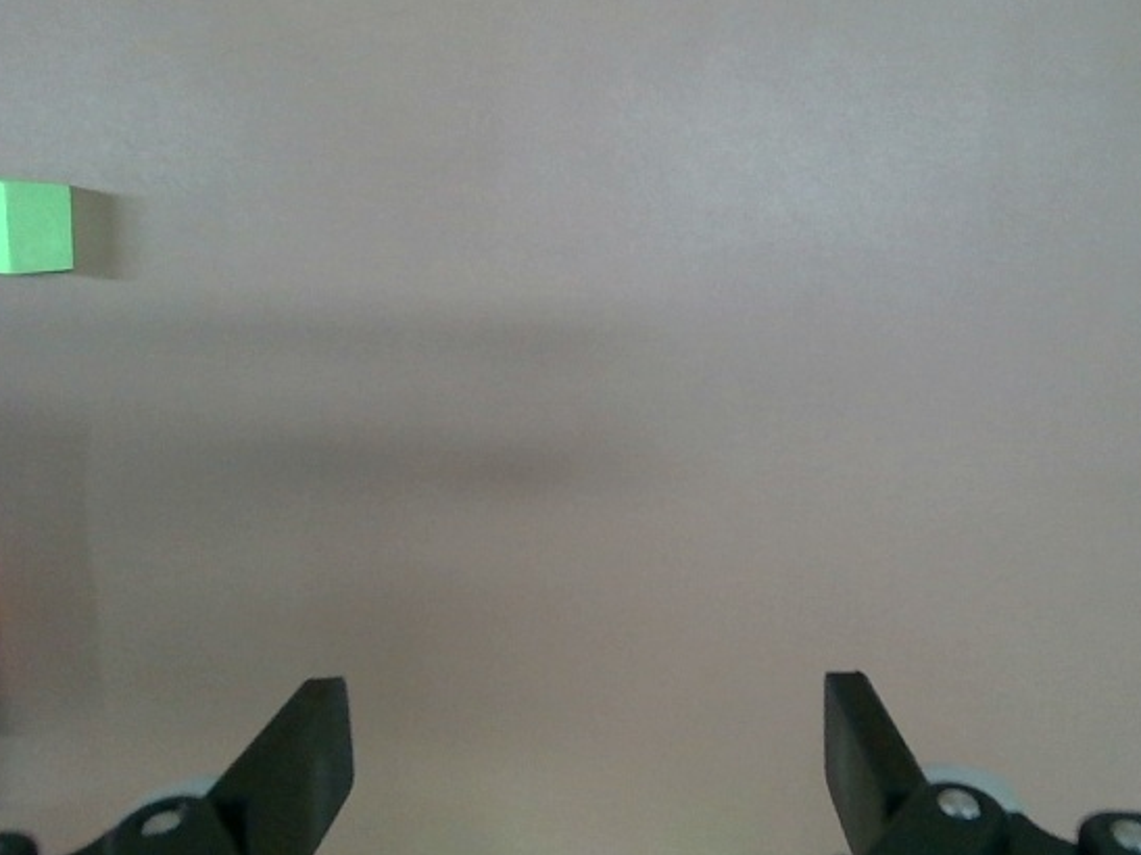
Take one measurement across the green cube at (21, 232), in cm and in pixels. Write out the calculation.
True span ~ 5.9 cm
Endpoints: (21, 182), (21, 274)
Span in pixels = 274 - 182 = 92 px
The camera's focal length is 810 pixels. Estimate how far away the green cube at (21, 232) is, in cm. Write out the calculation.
Depth = focal length * true span / span in pixels = 810 * 5.9 / 92 = 51.9 cm
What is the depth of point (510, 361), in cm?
59.3
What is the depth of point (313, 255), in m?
0.579
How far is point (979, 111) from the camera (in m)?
0.555
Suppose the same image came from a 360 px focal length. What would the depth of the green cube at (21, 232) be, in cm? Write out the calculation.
Depth = focal length * true span / span in pixels = 360 * 5.9 / 92 = 23.1 cm
